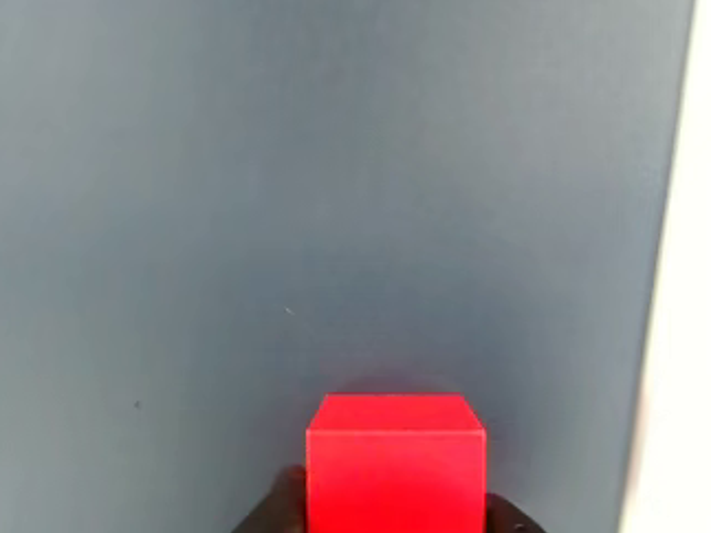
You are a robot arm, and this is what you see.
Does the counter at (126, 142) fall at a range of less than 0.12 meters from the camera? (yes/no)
no

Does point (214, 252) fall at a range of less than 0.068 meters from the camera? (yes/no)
no

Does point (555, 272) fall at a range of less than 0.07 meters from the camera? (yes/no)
no

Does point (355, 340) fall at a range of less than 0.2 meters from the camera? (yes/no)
yes

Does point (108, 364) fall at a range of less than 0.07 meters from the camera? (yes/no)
no

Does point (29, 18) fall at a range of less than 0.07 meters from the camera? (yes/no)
no

